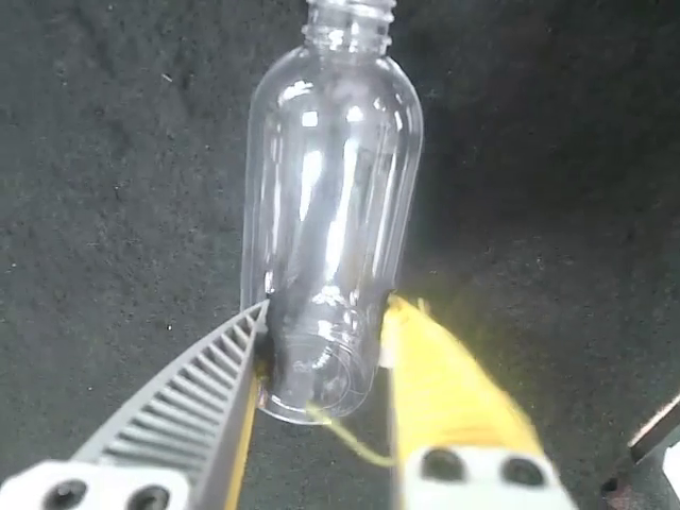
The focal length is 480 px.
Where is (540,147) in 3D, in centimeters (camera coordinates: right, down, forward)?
(5.7, -2.8, 13.0)

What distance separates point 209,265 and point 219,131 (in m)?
0.045

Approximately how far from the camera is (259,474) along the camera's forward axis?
19.5cm

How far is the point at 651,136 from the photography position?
0.125m

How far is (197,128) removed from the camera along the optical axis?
0.145 meters

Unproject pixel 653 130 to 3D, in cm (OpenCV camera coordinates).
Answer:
(8.4, -3.1, 12.4)

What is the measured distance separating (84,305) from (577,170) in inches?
6.69

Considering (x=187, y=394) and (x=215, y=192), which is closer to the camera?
(x=187, y=394)

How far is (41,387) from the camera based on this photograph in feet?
0.654

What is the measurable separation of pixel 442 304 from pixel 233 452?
3.33 inches

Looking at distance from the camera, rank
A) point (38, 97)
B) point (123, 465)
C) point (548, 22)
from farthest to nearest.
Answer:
point (38, 97) > point (548, 22) > point (123, 465)

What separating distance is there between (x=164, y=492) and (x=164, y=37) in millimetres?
118

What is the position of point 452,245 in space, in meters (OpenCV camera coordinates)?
(0.037, -0.001, 0.145)

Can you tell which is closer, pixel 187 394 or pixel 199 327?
pixel 187 394

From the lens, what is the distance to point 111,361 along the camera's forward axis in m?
0.187

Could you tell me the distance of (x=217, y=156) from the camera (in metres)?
0.147

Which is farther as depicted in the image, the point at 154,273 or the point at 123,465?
the point at 154,273

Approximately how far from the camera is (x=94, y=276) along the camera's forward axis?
17.3 cm

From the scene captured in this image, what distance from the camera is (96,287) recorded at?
6.88 inches

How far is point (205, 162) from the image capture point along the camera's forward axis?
14.9 cm

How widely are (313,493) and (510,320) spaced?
0.350ft

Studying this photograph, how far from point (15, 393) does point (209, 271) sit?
0.373ft

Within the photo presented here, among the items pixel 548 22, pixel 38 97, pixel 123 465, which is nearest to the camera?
pixel 123 465
